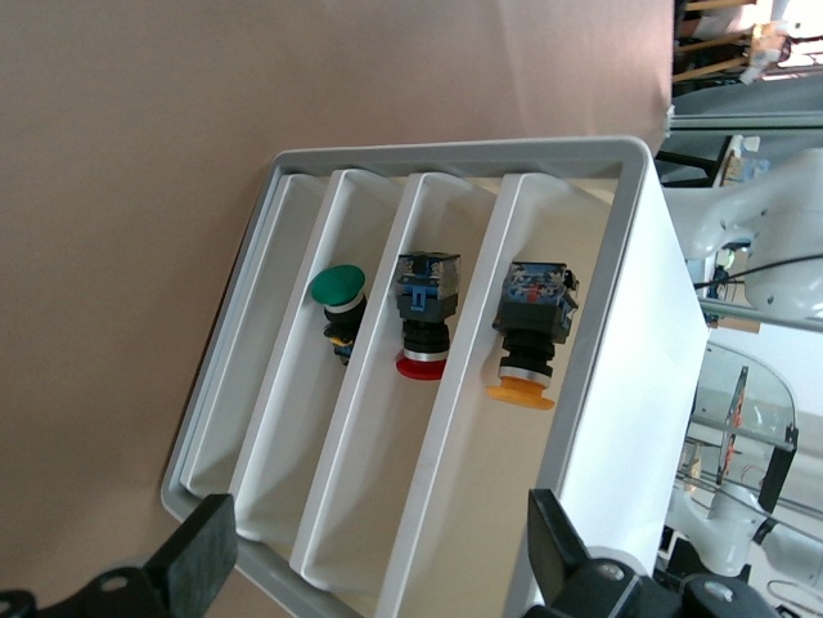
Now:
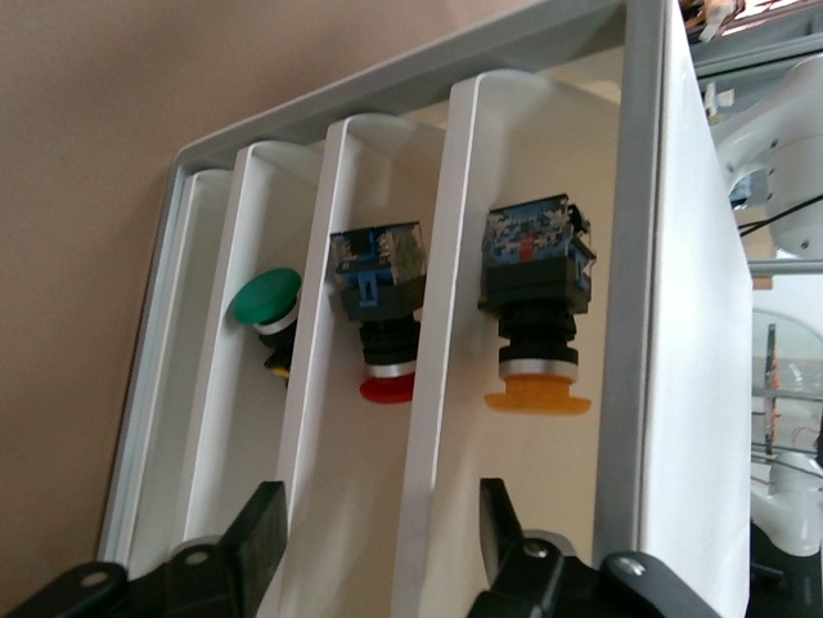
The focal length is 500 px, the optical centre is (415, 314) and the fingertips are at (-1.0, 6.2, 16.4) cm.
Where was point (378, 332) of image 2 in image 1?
[418, 329]
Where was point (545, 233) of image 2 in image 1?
[547, 287]
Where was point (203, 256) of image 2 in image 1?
[285, 241]
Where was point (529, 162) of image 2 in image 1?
[545, 232]
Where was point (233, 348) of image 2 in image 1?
[305, 317]
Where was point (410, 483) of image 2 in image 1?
[429, 434]
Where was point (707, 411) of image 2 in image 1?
[635, 422]
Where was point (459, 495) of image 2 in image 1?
[459, 446]
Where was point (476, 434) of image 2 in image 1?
[476, 410]
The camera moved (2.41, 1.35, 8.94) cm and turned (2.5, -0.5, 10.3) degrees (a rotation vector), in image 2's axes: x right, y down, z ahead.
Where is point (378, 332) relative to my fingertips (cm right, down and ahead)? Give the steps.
Same point in image 1: (418, 329)
Lens distortion: small
Corrected for the turn = (418, 329) rotated by (-2.5, 0.5, -10.3) degrees = (427, 350)
Disparity in x = 427 - 378 = 49 px
Pixels from centre = 427 - 415 = 12 px
Depth = (focal length * move right - pixels from centre * move ahead) / disparity = (500 * 2.41 - 12 * 8.94) / 49 = (1205 - 107.28) / 49 = 1097.72 / 49 = 22.4 cm
Right of the camera = (x - centre x) * depth / focal length = (378 - 415) * 22.4 / 500 = -1.7 cm
Down from the camera = (y - centre y) * depth / focal length = (332 - 314) * 22.4 / 500 = 0.8 cm
Offset = (right, down, depth) - fingertips = (-1.7, 0.8, 22.4) - (-1.0, 6.2, 16.4) = (-0.7, -5.4, 6.0) cm
Is that point where the fingertips would close? no
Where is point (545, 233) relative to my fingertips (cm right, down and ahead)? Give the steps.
Same point in image 1: (547, 287)
Lens distortion: small
Corrected for the turn = (547, 287) rotated by (-2.5, 0.5, -10.3) degrees = (546, 285)
Disparity in y = 285 - 233 = 52 px
Pixels from centre = 285 - 314 = -29 px
Depth = (focal length * move down - pixels from centre * move ahead) / disparity = (500 * 1.35 - (-29) * 8.94) / 52 = (675 - (-259.26)) / 52 = 934.26 / 52 = 18.0 cm
Right of the camera = (x - centre x) * depth / focal length = (545 - 415) * 18.0 / 500 = 4.7 cm
Down from the camera = (y - centre y) * depth / focal length = (233 - 314) * 18.0 / 500 = -2.9 cm
Offset = (right, down, depth) - fingertips = (4.7, -2.9, 18.0) - (-1.0, 6.2, 16.4) = (5.7, -9.1, 1.6) cm
Is that point where the fingertips would close? no
